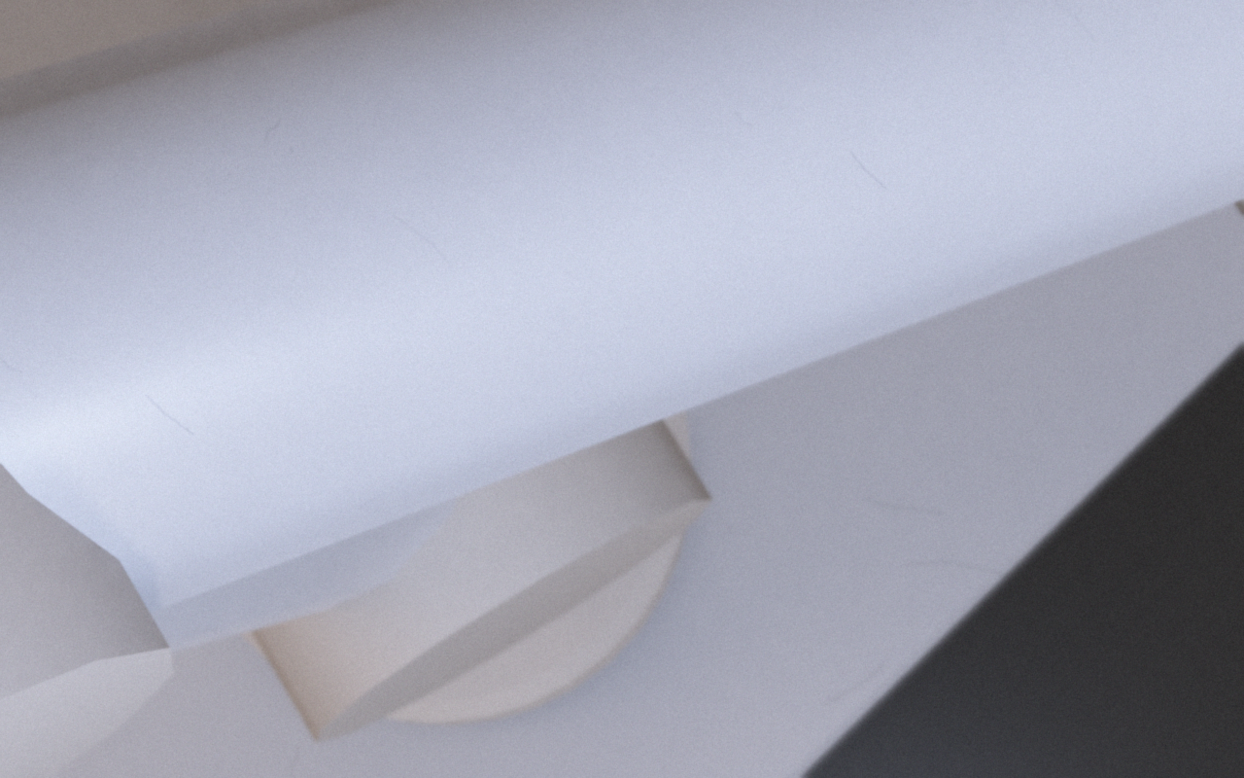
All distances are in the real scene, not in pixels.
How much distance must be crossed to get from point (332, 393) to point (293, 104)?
3.1 cm

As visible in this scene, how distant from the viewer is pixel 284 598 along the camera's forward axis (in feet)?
1.203

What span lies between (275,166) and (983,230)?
0.088 meters

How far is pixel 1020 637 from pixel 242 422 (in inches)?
40.93

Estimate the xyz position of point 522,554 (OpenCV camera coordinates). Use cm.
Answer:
(-1.6, 2.6, 40.4)

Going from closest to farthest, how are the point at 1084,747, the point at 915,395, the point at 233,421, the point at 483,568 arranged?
1. the point at 233,421
2. the point at 483,568
3. the point at 915,395
4. the point at 1084,747

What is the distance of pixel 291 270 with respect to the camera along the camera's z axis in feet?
0.866

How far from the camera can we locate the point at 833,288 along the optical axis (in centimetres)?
29.6

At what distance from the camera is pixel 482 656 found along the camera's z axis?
1.533 feet

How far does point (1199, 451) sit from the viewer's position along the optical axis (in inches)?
50.38

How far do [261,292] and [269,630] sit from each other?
17.1cm

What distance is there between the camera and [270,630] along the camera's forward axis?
42.4 centimetres

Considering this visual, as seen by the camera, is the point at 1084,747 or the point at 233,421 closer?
the point at 233,421

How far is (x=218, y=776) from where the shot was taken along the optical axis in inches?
21.57

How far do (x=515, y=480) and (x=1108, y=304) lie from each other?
0.196 meters

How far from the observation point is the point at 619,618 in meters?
0.516

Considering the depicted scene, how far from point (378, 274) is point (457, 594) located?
143mm

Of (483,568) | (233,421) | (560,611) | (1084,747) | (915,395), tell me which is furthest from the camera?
(1084,747)

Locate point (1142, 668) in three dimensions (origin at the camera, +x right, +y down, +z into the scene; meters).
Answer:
(0.259, 0.139, 1.264)

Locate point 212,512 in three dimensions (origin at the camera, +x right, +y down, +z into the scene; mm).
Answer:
(-43, 13, 268)

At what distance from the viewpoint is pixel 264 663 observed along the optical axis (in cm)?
55.1

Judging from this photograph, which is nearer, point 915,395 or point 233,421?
point 233,421
